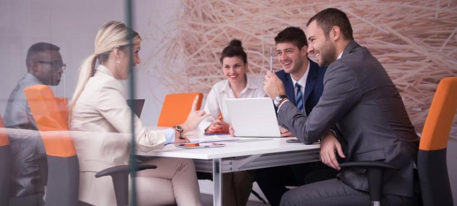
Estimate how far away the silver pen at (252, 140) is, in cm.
273.1
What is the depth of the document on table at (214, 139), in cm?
286.3
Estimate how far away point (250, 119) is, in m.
2.863
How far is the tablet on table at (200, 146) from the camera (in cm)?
237.7
